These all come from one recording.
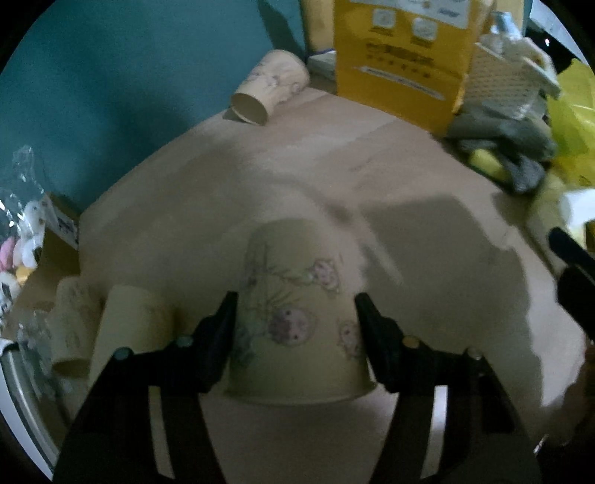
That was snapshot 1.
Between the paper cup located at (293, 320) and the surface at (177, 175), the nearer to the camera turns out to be the paper cup located at (293, 320).
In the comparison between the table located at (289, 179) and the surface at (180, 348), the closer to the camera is the surface at (180, 348).
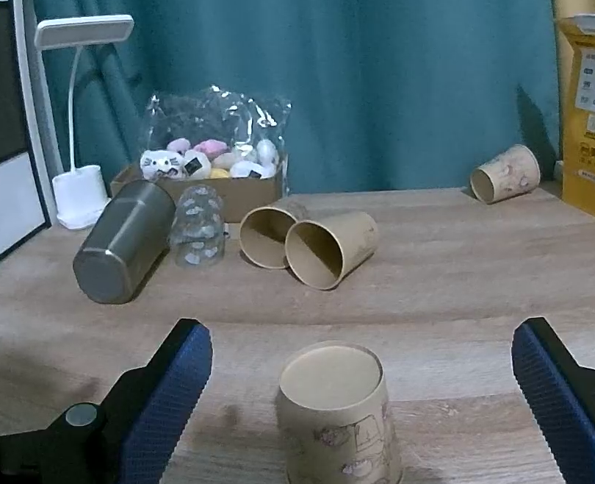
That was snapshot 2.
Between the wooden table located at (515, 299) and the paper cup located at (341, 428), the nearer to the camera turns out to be the paper cup.
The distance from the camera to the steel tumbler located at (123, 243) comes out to 450mm.
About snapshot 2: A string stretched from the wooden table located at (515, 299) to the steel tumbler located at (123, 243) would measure 392mm.
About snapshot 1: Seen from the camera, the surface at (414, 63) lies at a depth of 151mm.
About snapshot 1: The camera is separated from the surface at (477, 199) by 171mm.
